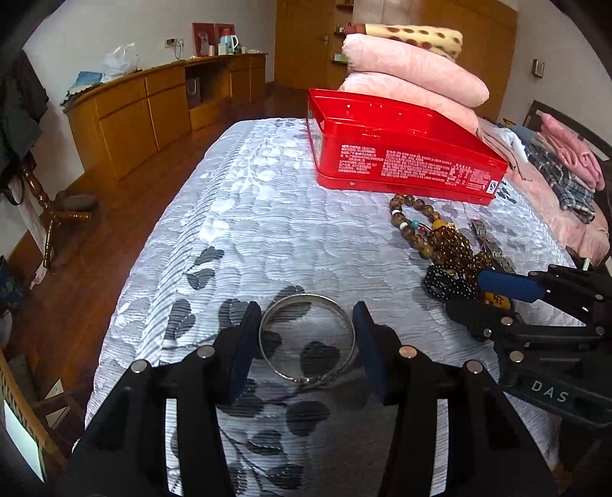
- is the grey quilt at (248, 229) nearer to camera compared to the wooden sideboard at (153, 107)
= yes
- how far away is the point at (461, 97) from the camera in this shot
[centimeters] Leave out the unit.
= 65.9
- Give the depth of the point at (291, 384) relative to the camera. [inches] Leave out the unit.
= 4.1
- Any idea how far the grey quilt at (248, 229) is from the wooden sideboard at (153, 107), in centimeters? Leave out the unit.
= 153.6
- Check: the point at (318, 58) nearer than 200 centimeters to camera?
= no
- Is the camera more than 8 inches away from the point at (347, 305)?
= no
